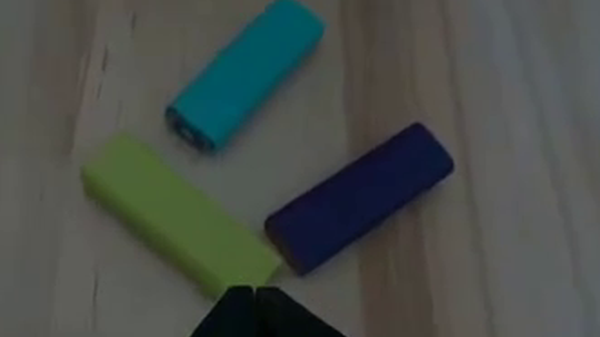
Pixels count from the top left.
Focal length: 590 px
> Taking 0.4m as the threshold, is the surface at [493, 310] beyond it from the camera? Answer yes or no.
no
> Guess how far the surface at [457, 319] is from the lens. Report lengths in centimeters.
I'd estimate 22.7cm.
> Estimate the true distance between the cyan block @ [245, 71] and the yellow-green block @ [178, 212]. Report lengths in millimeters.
About 66mm apart.
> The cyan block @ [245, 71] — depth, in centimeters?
Close to 23.4cm.
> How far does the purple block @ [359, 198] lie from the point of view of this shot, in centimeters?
Somewhere near 22.3cm.
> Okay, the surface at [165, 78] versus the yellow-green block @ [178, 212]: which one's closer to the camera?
The yellow-green block @ [178, 212] is in front.
